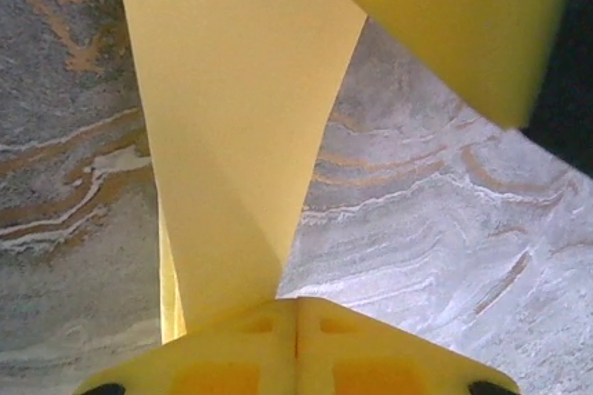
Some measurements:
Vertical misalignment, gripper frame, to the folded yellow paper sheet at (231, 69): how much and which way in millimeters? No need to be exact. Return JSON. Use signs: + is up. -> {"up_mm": 44}
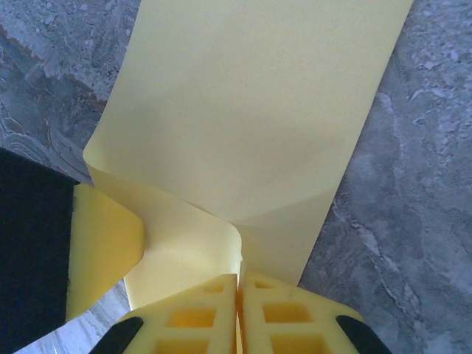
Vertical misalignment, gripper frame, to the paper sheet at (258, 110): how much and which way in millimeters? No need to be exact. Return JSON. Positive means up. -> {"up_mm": 51}
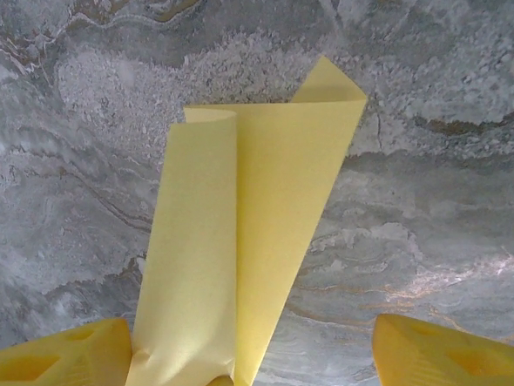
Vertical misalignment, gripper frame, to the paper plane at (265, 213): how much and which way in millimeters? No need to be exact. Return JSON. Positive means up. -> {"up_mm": 14}
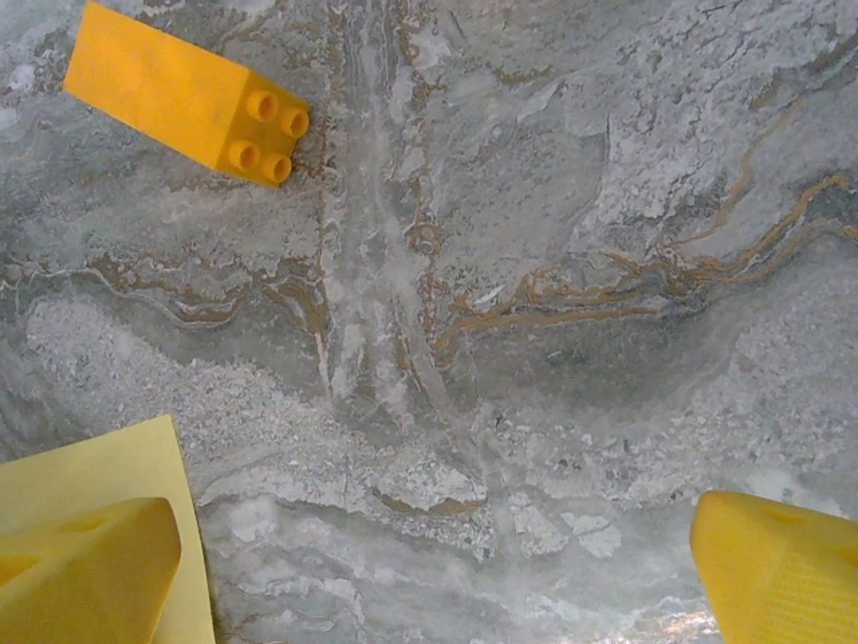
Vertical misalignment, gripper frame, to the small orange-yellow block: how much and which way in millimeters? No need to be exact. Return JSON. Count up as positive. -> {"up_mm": 68}
